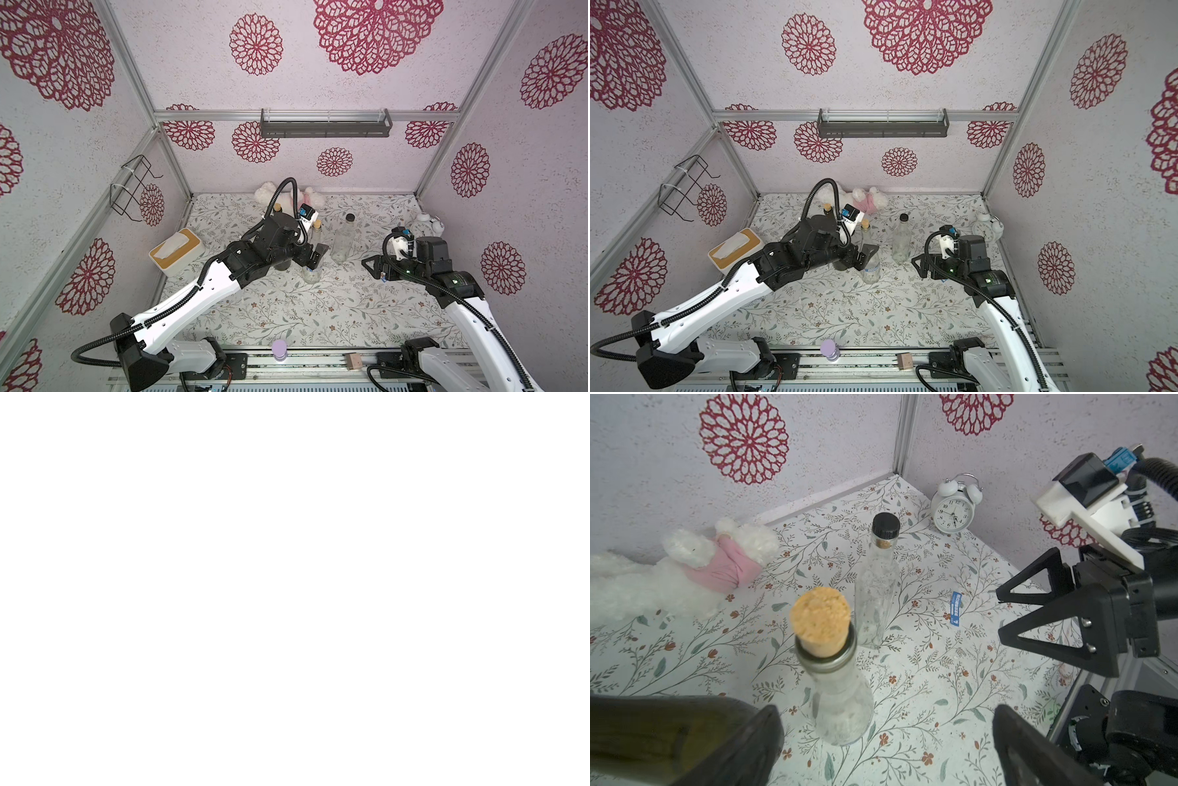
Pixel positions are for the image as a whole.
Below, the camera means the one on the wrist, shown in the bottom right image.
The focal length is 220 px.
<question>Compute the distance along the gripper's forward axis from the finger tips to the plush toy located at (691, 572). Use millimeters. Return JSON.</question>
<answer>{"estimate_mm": 256}</answer>
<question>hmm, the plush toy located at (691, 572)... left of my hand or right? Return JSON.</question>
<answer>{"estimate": "left"}</answer>
